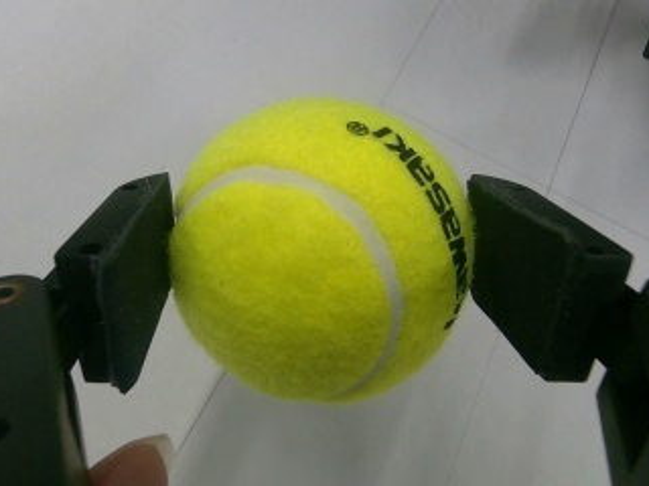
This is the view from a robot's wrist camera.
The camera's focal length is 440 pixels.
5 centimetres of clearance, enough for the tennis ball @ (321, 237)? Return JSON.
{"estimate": false}

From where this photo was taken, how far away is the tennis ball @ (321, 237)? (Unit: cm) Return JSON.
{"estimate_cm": 8.3}

